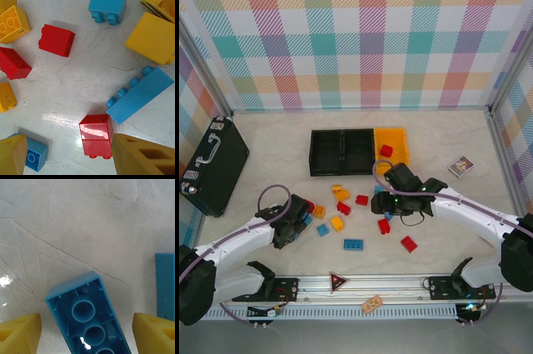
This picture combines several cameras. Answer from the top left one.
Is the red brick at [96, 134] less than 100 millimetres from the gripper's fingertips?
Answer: yes
